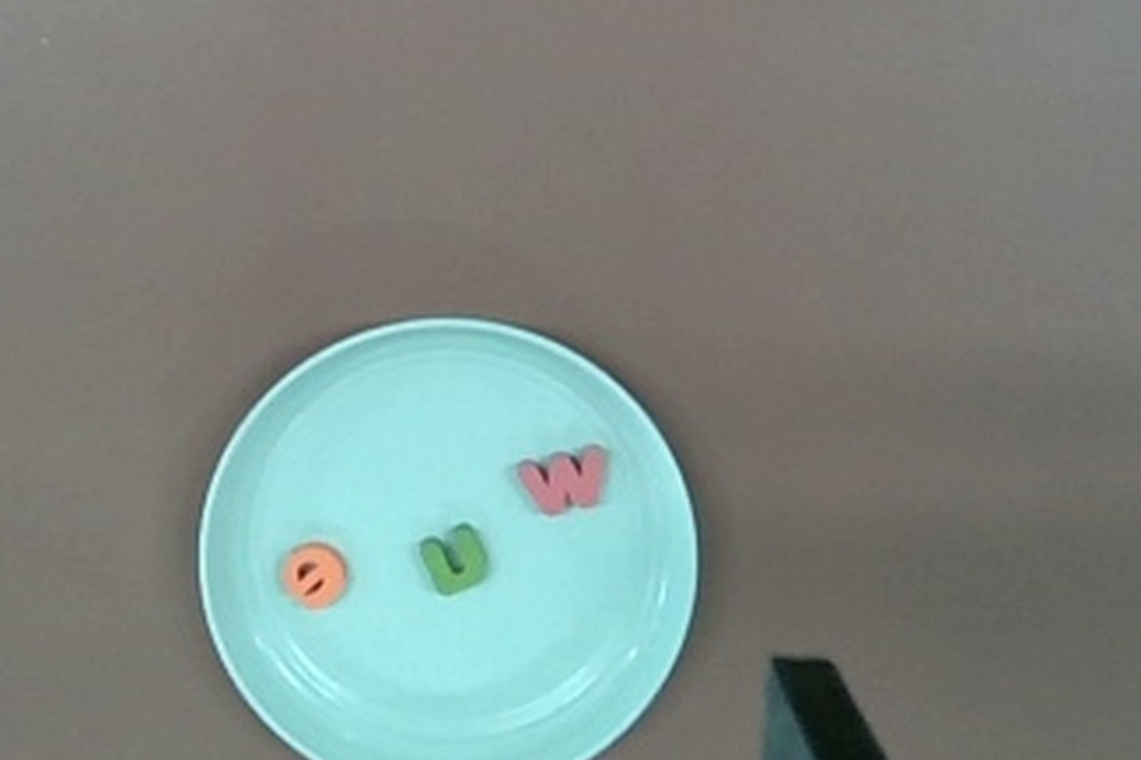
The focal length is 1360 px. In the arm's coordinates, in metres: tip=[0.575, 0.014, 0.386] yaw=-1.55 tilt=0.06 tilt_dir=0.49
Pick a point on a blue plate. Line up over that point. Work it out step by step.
Blue plate: pixel (425, 695)
Going straight down, the gripper lands at: (457, 280)
Offset right in the image ≈ -0.016 m
Offset up in the image ≈ -0.174 m
Image right, in the arm's axes = (cos(yaw), sin(yaw)) = (cos(-1.55), sin(-1.55)) = (0.021, -1.000)
Image up, in the arm's axes = (-sin(yaw), cos(yaw)) = (1.000, 0.021)
Move = offset right × image right + offset up × image up = -0.016 × (0.021, -1.000) + (-0.174) × (1.000, 0.021) = (-0.174, 0.012) m
Goal = tip + move = (0.575, 0.014) + (-0.174, 0.012) = (0.401, 0.026) m
Length of the move = √((-0.174)² + 0.012²) = 0.174 m
Already lined up (within 0.02 m)? 0.174 ≥ 0.02, so no
